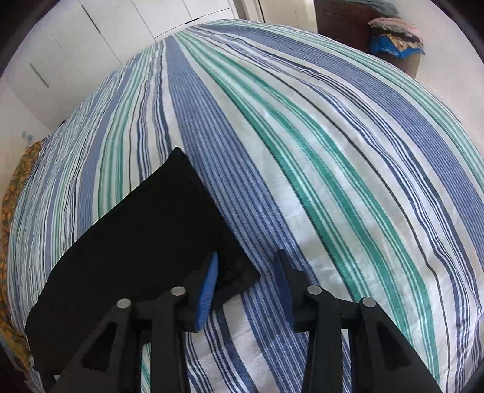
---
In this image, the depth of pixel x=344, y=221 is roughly 11 centimeters.
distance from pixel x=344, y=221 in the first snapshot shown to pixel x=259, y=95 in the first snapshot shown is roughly 16 centimeters
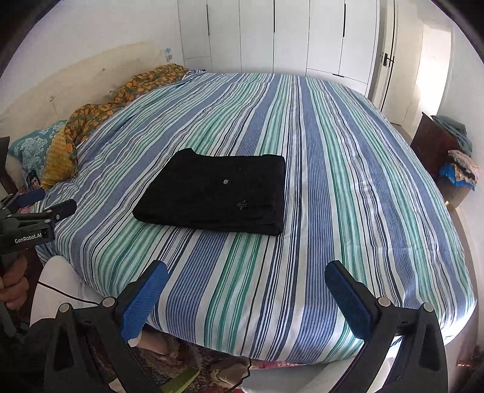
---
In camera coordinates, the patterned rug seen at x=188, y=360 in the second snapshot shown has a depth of 52 centimeters.
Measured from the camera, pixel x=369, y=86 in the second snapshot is 155 centimeters away.
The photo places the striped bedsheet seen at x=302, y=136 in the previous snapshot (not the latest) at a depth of 15 centimeters.
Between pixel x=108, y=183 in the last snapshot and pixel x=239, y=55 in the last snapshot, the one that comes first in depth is pixel x=108, y=183 in the last snapshot.
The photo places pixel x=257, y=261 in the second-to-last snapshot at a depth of 12 centimeters.
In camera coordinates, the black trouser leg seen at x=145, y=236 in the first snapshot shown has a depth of 15 centimeters.
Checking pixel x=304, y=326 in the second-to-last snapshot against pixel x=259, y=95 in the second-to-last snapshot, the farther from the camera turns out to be pixel x=259, y=95 in the second-to-last snapshot.
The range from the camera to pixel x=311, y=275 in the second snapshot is 28 centimeters.
